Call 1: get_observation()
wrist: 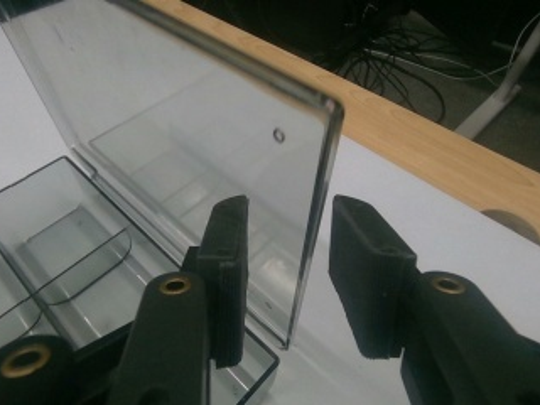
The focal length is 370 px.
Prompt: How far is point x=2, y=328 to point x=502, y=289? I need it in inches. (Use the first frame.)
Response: 11.6 inches.

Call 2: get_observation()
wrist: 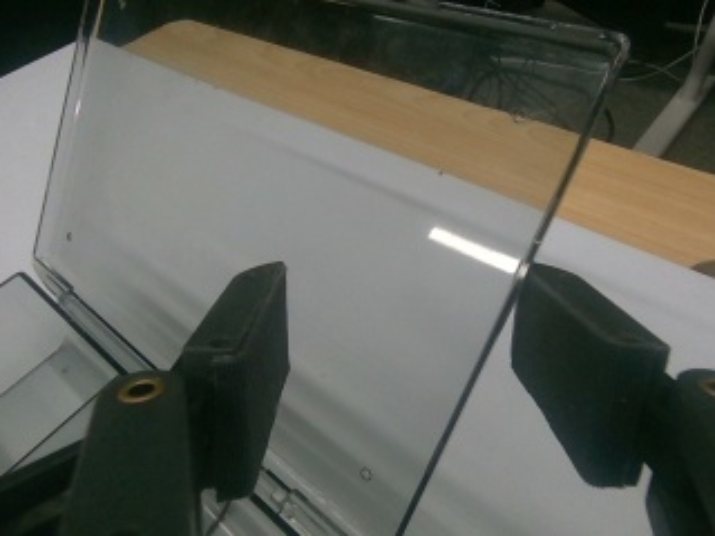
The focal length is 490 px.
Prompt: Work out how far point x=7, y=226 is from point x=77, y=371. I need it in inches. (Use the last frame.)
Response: 5.4 inches.

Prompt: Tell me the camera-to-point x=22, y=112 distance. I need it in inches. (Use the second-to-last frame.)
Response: 12.6 inches.

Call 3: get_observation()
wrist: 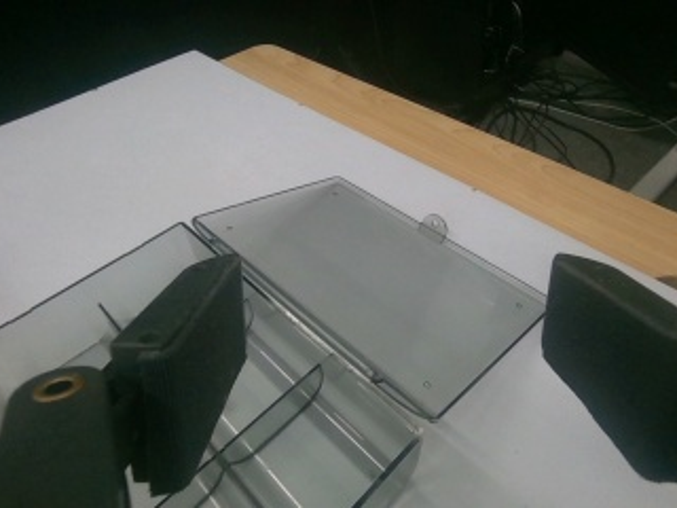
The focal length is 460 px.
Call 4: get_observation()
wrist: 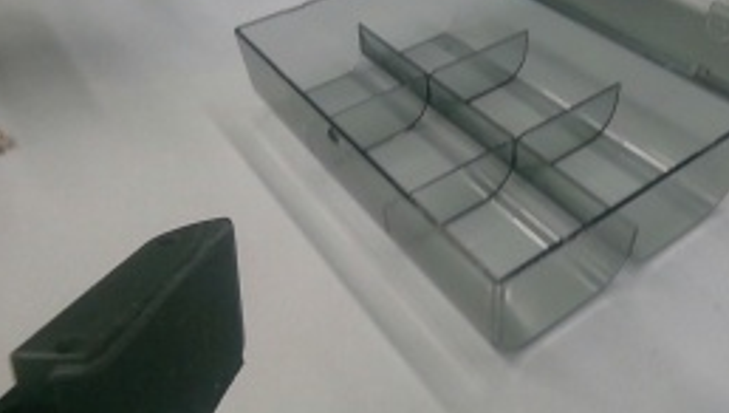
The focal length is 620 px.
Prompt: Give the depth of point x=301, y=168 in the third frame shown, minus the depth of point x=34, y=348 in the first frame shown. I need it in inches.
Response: 12.6 inches.

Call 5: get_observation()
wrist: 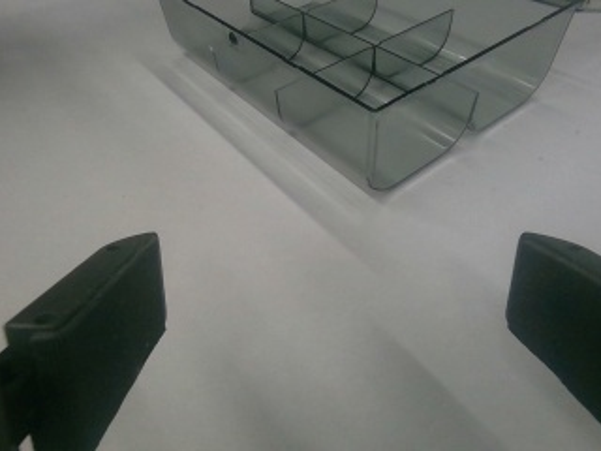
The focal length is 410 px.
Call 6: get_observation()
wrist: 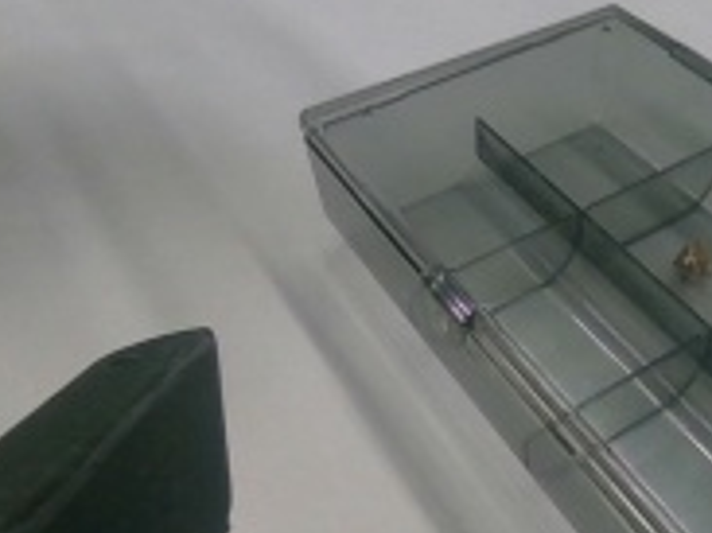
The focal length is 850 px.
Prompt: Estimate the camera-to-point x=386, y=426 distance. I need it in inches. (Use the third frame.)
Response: 8.1 inches.

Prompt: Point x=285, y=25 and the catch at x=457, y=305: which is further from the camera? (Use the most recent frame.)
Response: Point x=285, y=25.

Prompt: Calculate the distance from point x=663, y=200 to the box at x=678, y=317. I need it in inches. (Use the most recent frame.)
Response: 2.2 inches.

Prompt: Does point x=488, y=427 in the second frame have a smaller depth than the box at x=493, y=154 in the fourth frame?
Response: Yes.

